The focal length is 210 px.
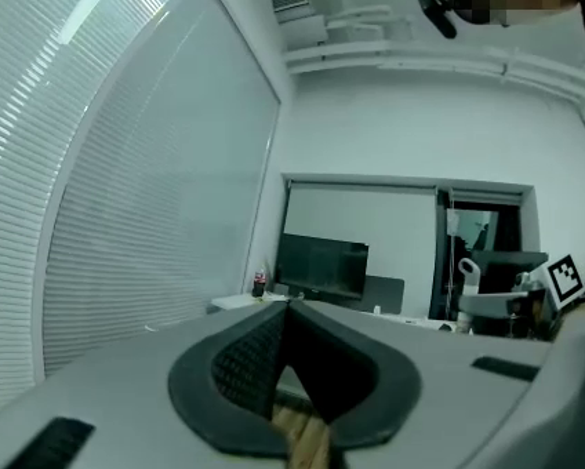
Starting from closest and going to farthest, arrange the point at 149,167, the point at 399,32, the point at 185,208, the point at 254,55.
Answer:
the point at 149,167 < the point at 185,208 < the point at 254,55 < the point at 399,32

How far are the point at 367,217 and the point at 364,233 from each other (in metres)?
0.14

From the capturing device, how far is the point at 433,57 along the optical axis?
3.842 ft

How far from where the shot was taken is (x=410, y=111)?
4.874ft

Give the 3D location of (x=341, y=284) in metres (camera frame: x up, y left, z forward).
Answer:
(-0.328, -0.314, 1.324)

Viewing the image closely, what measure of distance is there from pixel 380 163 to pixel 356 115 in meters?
0.54

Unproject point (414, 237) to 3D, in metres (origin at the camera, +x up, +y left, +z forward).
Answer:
(-0.045, -0.941, 1.487)

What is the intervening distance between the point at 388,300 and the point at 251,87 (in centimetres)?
170.9

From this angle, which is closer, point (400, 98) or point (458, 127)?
point (458, 127)

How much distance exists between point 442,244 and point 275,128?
1646 millimetres

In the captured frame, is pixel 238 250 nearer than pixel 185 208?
No

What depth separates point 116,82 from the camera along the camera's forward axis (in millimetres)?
455

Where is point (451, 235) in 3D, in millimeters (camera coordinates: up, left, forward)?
(-39, -1282, 1455)

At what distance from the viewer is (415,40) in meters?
1.07

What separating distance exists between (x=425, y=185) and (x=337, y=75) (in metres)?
1.44

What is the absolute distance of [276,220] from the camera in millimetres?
1795

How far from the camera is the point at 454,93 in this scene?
4.471 ft

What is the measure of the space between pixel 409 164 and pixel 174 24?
5.680 feet

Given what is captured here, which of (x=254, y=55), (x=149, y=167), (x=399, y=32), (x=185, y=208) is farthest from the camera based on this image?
(x=399, y=32)

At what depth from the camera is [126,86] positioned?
495mm

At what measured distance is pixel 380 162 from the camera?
151.6cm

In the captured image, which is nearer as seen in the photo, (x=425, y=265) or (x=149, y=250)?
(x=149, y=250)

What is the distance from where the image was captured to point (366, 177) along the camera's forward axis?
5.164 feet
